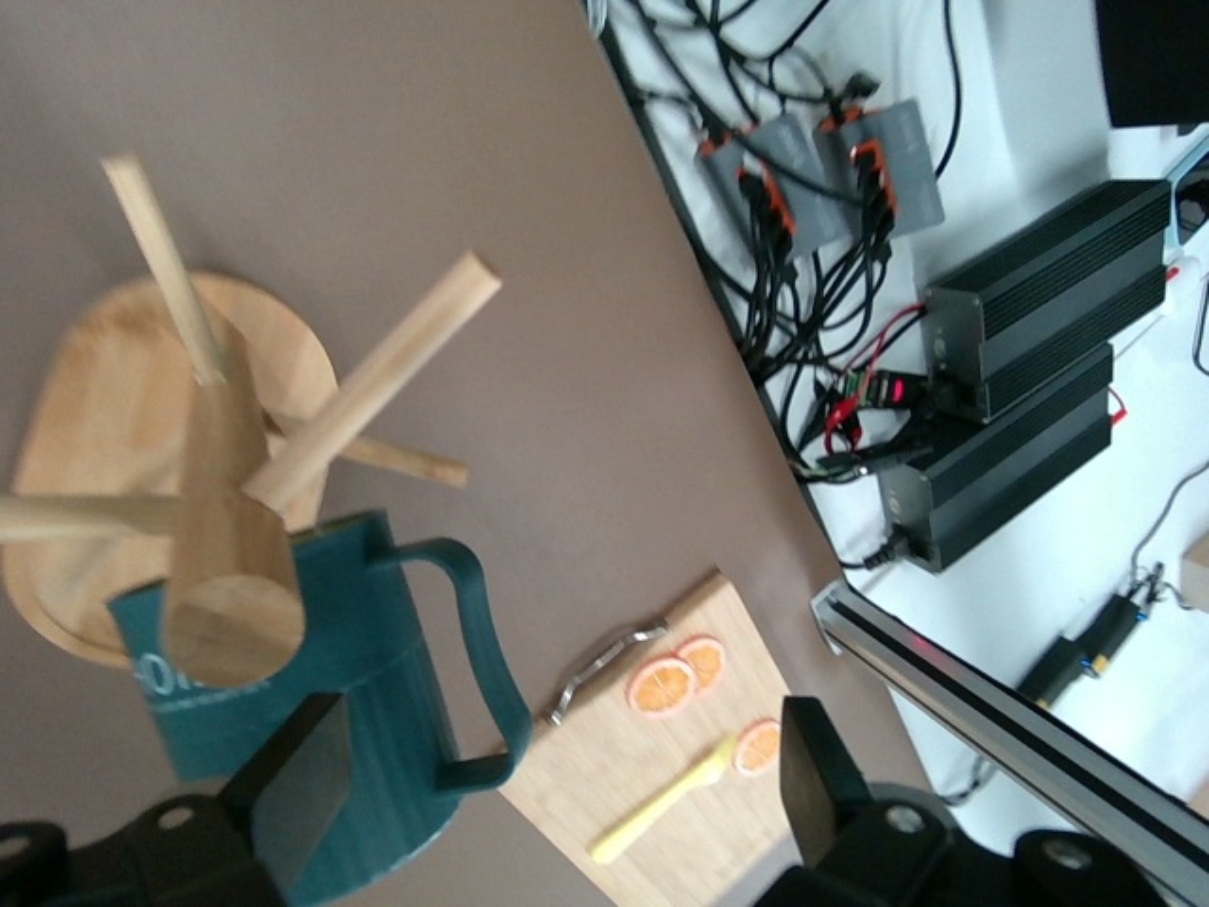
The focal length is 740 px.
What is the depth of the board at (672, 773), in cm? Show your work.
Actual span ~ 23.6 cm
Edges: (572, 861), (781, 678)
Span in the image = sqrt((781 - 572)**2 + (861 - 678)**2) = 278 px
Depth = focal length * actual span / span in the image = 740 * 23.6 / 278 = 62.8 cm
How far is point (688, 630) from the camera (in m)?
0.581
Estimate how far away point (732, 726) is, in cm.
64.5
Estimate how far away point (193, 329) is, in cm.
24.9
